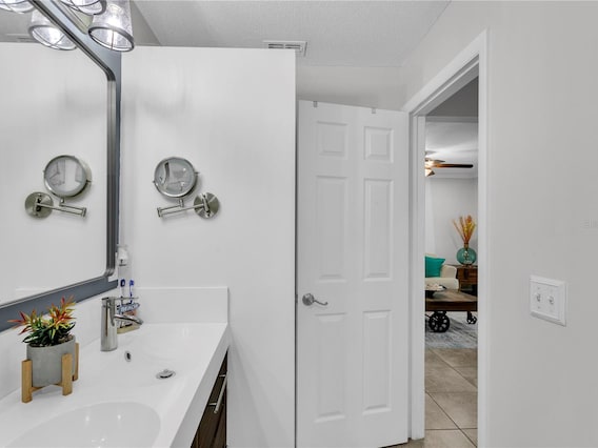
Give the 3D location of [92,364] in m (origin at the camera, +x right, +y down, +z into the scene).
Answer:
(-0.72, 0.49, 1.19)

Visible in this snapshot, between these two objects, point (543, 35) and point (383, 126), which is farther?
point (383, 126)

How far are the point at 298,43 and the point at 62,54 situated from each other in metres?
1.38

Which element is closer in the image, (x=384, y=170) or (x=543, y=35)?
(x=543, y=35)

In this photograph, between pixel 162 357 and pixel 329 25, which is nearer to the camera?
pixel 162 357

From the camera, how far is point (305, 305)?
2.07m

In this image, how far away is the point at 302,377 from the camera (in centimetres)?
206

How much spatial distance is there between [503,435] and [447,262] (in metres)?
6.47

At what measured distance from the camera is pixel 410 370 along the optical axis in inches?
92.4

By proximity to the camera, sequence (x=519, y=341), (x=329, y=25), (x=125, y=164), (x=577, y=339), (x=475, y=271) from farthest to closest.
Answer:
1. (x=475, y=271)
2. (x=329, y=25)
3. (x=125, y=164)
4. (x=519, y=341)
5. (x=577, y=339)

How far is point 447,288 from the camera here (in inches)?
227

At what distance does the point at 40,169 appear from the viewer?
1.12 m

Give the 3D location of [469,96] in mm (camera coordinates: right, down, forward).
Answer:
(1300, -982, 2731)

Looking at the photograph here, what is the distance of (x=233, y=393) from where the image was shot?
5.82 feet

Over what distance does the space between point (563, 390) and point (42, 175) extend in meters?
1.79

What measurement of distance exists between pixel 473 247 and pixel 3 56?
314 inches

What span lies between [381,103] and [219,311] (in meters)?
1.83

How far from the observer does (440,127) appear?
4101 millimetres

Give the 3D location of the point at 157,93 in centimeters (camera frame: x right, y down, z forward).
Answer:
(-71, -66, 173)

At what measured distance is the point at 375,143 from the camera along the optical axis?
2236mm

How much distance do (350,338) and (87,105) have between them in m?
1.84

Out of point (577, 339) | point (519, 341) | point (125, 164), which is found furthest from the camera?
point (125, 164)

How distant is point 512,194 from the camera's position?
4.37 feet
